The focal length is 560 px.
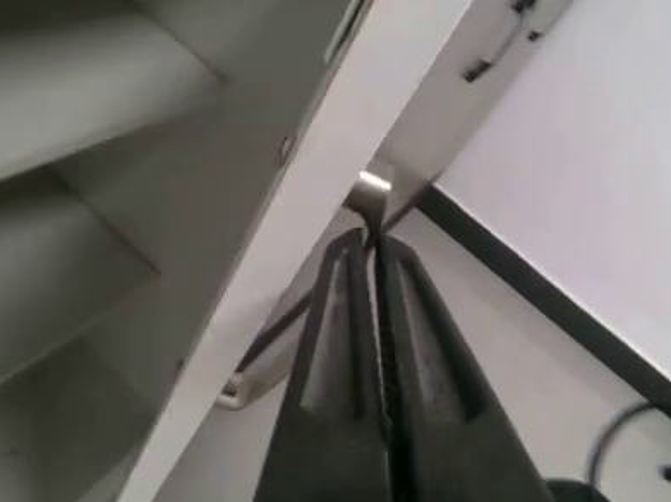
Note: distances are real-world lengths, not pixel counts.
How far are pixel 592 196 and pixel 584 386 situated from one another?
40.8 cm

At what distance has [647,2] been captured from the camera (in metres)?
0.948

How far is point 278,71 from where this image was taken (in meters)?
0.388

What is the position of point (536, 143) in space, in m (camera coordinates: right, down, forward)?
(0.399, -0.216, 1.126)

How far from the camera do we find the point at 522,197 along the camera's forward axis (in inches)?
46.76

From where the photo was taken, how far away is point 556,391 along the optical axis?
44.73 inches

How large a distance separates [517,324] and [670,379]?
1.191 ft

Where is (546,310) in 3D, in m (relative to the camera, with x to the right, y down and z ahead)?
(0.475, 0.136, 1.261)

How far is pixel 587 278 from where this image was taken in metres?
1.203

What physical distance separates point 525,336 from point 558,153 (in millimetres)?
388

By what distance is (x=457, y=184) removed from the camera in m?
1.239

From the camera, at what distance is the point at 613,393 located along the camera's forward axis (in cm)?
122.6

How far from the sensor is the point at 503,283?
127.4cm

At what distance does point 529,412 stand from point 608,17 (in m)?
0.726
